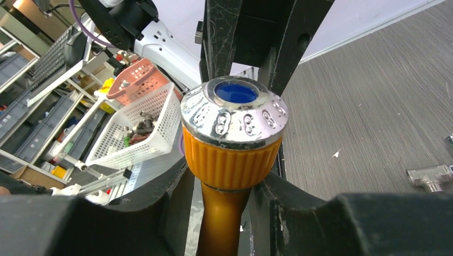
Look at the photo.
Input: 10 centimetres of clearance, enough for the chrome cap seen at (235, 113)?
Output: Yes
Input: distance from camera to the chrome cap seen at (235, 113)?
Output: 3.4 inches
